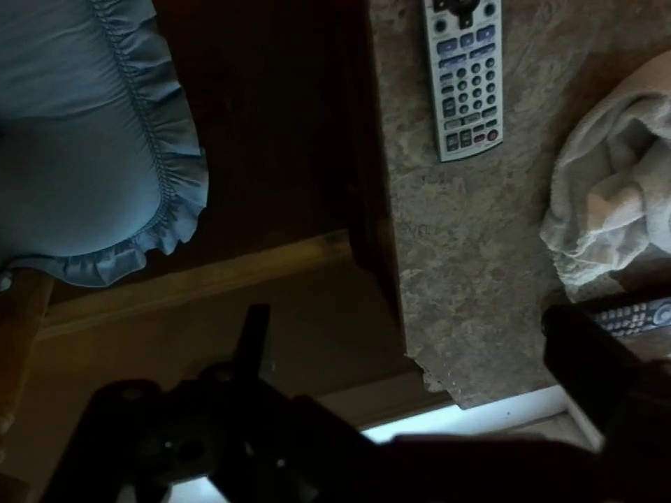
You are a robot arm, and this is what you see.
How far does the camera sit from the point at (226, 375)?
Approx. 11.3 centimeters
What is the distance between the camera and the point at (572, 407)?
Approx. 70.3 centimeters
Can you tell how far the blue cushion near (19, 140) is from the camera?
Approx. 42.5 centimeters
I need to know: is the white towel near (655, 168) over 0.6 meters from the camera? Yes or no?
No
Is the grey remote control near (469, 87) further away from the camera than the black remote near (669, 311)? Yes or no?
No
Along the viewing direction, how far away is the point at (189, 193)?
Approx. 48.9 centimeters
